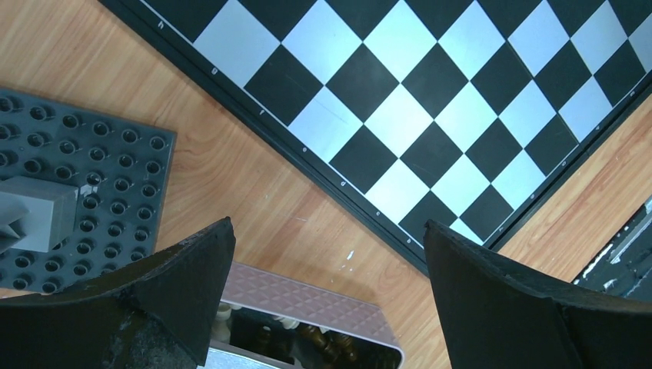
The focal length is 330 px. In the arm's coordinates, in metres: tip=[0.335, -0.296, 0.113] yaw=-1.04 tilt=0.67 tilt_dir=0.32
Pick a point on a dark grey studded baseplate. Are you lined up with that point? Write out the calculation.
Dark grey studded baseplate: pixel (71, 146)
Spot straight below the gripper: (306, 179)
Gap right in the picture ≈ -0.145 m
Gap up in the picture ≈ 0.027 m
Picture right, in the arm's axes = (cos(yaw), sin(yaw)) = (cos(-1.04), sin(-1.04)) = (0.506, -0.862)
Picture up, in the arm's axes = (-sin(yaw), cos(yaw)) = (0.862, 0.506)
Move = gap right × picture right + gap up × picture up = -0.145 × (0.506, -0.862) + 0.027 × (0.862, 0.506) = (-0.050, 0.139) m
Goal = tip + move = (0.335, -0.296) + (-0.050, 0.139) = (0.285, -0.157) m
Length of the move = √((-0.050)² + 0.139²) = 0.148 m
Lined up (within 0.02 m)? 0.148 ≥ 0.02, so no
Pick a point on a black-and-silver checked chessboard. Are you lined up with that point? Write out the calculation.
Black-and-silver checked chessboard: pixel (433, 103)
Spot straight below the gripper: (306, 179)
Gap right in the picture ≈ 0.084 m
Gap up in the picture ≈ 0.056 m
Picture right, in the arm's axes = (cos(yaw), sin(yaw)) = (cos(-1.04), sin(-1.04)) = (0.506, -0.862)
Picture up, in the arm's axes = (-sin(yaw), cos(yaw)) = (0.862, 0.506)
Move = gap right × picture right + gap up × picture up = 0.084 × (0.506, -0.862) + 0.056 × (0.862, 0.506) = (0.091, -0.044) m
Goal = tip + move = (0.335, -0.296) + (0.091, -0.044) = (0.426, -0.340) m
Length of the move = √(0.091² + (-0.044)²) = 0.101 m
Lined up (within 0.02 m)? 0.101 ≥ 0.02, so no
